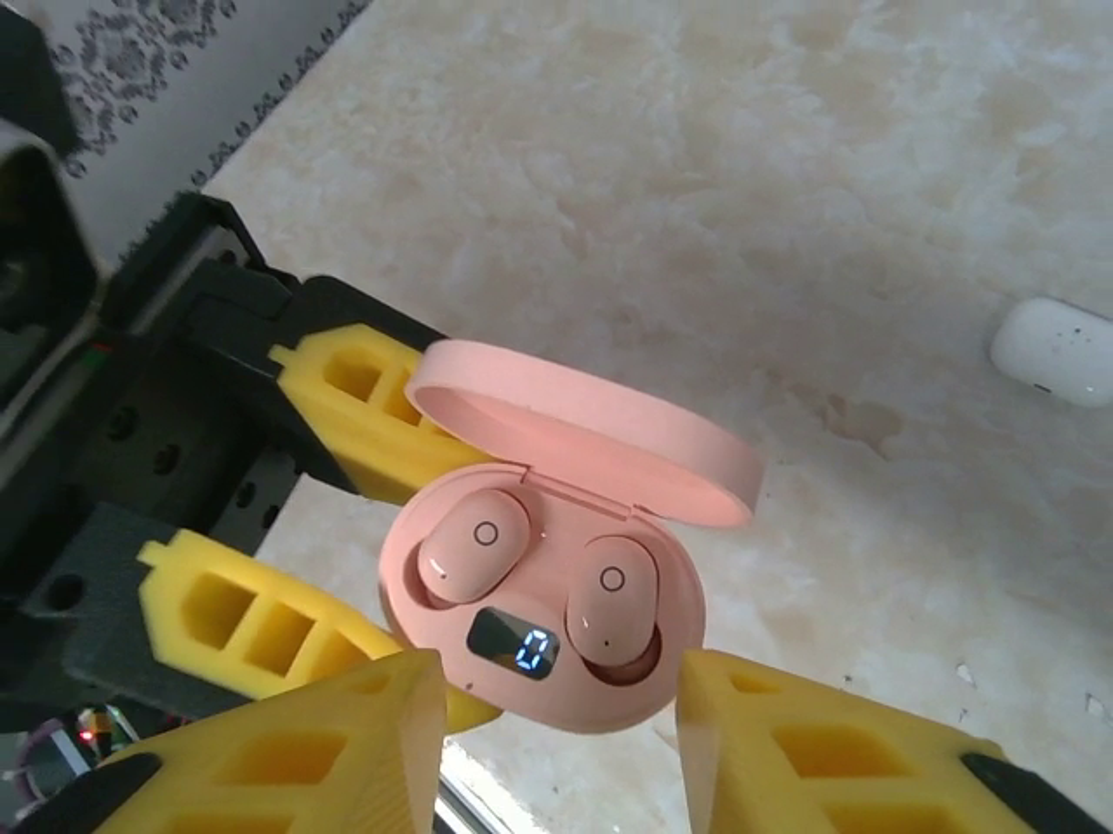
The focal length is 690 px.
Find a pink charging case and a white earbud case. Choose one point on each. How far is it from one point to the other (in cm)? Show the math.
Pink charging case: at (543, 688), depth ≈ 11.2 cm
White earbud case: at (1053, 346), depth ≈ 33.3 cm
Difference across the image ≈ 25.9 cm
Depth difference = 33.3 − 11.2 = 22.1 cm
Distance = √(difference across the image² + depth difference²) = √(25.9² + 22.1²) = 34.0 cm
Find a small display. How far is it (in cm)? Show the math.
Pixel: (515, 647)
Edge pixels: (472, 625), (555, 661)
Apparent size = √((555 − 472)² + (661 − 625)²) = 90 px
Actual size ≈ 1.5 cm
Depth = focal length × actual size ÷ apparent size = 690 × 1.5 ÷ 90 = 11.5 cm
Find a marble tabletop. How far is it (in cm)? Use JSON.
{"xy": [781, 209], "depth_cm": 41.7}
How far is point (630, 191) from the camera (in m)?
0.449
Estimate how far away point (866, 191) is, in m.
0.406
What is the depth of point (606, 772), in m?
0.337
